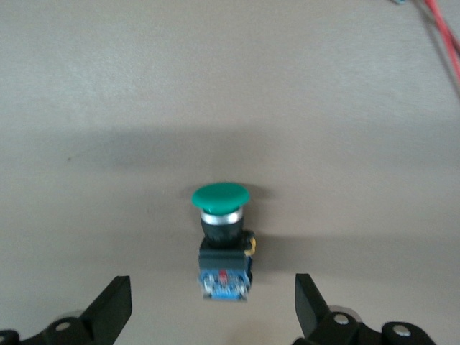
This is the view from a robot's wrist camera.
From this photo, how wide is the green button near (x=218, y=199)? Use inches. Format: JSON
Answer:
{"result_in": 1.5}
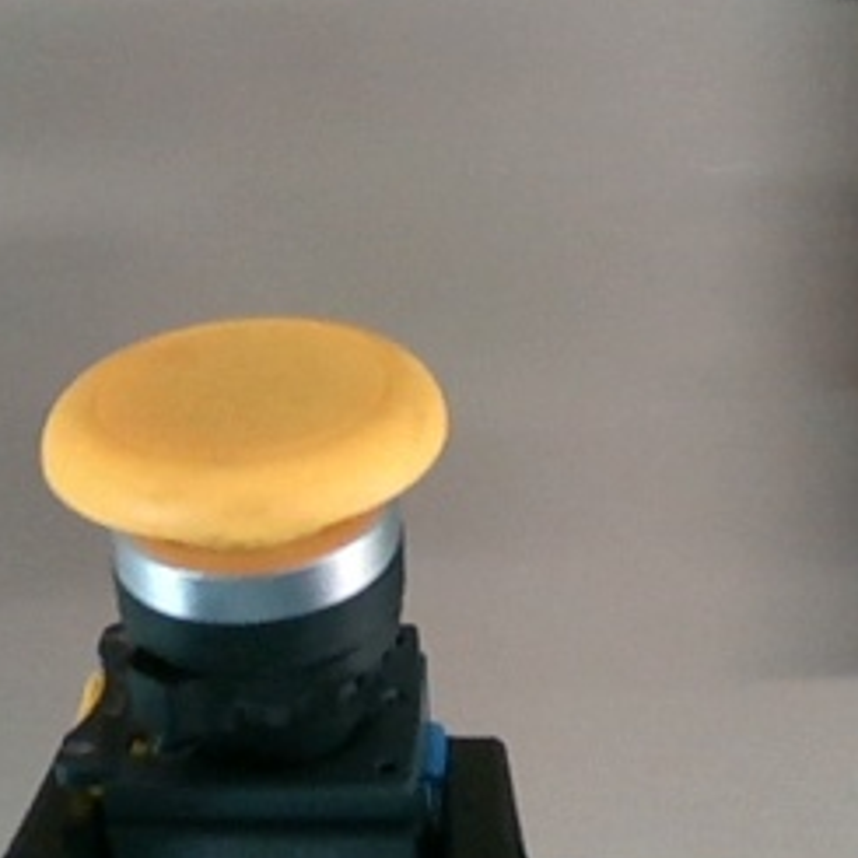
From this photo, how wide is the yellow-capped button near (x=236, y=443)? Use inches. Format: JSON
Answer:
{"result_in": 1.5}
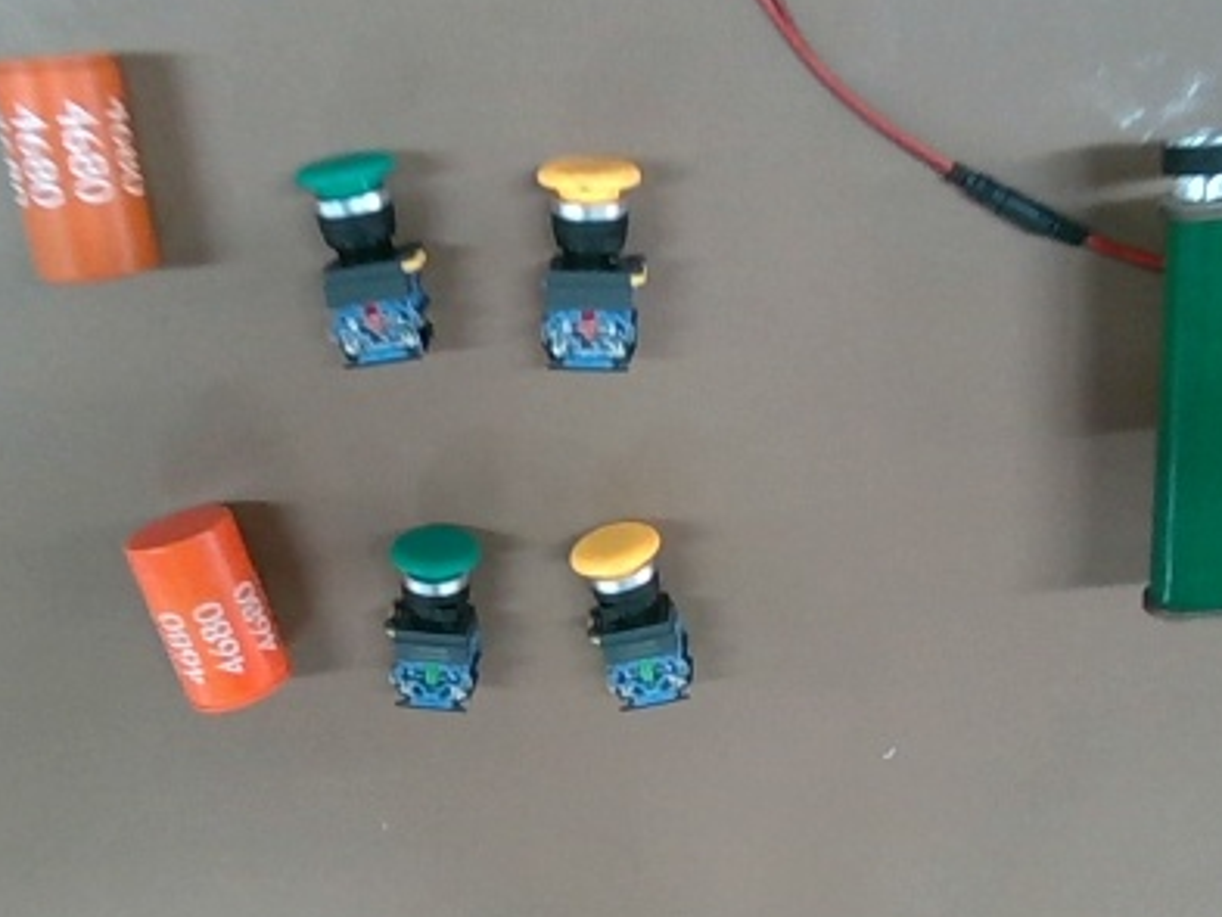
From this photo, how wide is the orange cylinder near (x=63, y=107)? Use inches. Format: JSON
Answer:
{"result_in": 1.8}
